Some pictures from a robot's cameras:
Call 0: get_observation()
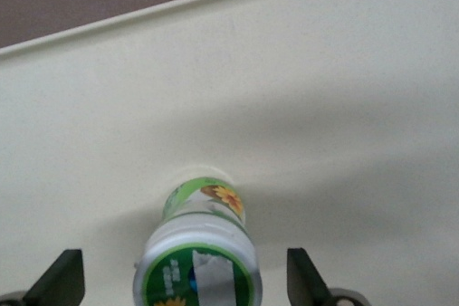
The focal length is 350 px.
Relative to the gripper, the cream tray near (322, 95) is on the right.
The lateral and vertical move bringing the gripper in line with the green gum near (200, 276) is 0.006 metres right and 0.003 metres down.
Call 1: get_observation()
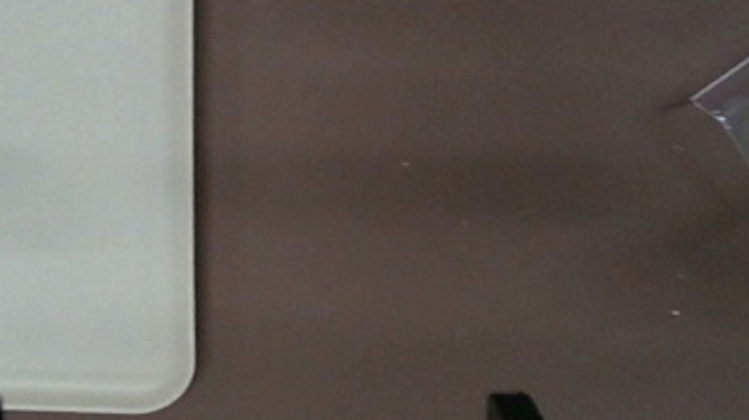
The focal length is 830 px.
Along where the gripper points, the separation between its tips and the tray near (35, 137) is 0.260 metres.
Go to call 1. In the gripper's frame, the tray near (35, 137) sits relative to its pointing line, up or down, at 0.009 metres up.
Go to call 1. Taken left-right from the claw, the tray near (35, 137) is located 0.125 metres left.
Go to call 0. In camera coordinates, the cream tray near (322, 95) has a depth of 0.214 metres.
